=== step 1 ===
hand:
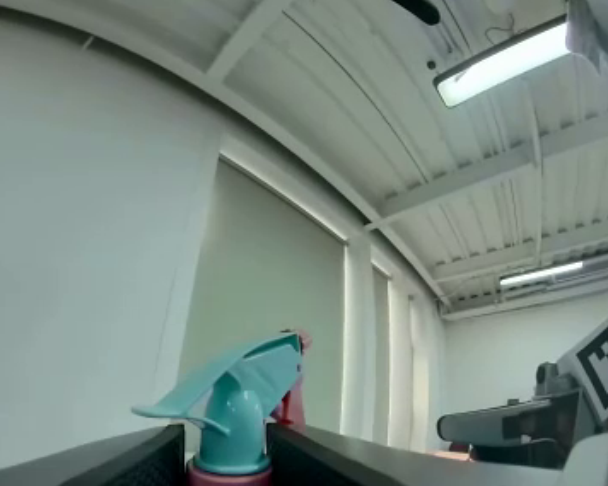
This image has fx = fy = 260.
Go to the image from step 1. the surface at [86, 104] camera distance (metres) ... 0.913
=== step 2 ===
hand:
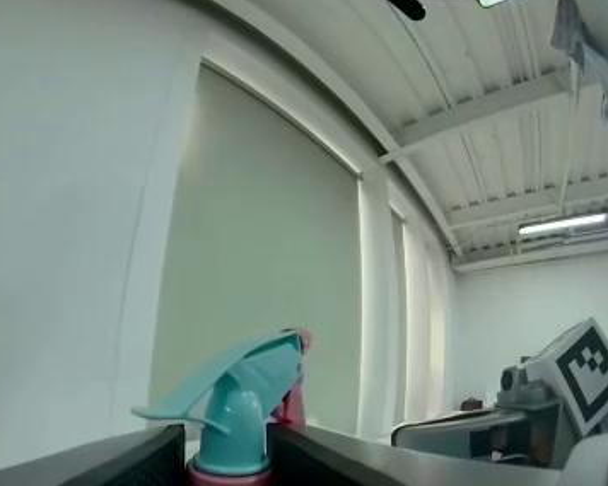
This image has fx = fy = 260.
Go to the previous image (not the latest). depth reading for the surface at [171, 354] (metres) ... 0.835
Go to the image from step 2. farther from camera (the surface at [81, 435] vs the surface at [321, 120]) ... surface at [321, 120]
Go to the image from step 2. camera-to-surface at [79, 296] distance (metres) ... 0.435
